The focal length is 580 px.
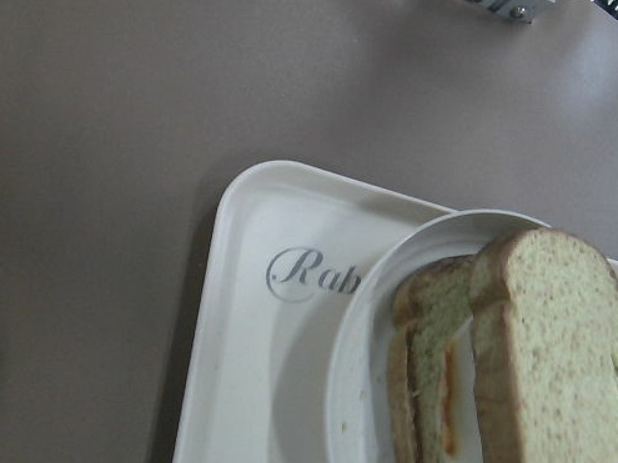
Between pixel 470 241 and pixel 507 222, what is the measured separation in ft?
0.071

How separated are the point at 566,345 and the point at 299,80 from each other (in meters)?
0.174

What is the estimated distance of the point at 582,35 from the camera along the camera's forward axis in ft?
1.310

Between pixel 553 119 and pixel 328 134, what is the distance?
16.1 centimetres

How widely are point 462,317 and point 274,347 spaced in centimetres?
8.3

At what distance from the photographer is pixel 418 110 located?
12.74 inches

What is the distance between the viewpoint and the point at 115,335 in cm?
22.9

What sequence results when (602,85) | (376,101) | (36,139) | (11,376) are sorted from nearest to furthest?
(11,376) < (36,139) < (376,101) < (602,85)

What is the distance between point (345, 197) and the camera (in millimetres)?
285

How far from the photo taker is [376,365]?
0.272 m

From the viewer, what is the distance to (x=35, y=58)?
243 millimetres

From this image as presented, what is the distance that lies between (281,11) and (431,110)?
9.7 centimetres

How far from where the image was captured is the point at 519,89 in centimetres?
36.1

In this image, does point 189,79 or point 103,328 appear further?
point 189,79

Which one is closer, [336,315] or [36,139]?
[36,139]

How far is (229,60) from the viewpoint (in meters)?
0.281

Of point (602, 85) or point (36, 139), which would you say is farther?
point (602, 85)

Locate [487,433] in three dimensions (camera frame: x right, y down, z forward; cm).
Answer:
(6.7, 7.6, 21.9)

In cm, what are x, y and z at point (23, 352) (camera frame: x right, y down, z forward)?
(-10.7, 4.5, 21.3)

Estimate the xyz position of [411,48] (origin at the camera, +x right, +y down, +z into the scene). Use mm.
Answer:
(58, -104, 333)

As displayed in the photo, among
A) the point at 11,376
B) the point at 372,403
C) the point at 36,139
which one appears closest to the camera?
the point at 11,376

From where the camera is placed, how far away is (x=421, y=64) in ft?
1.090

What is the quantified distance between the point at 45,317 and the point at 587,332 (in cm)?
21.2
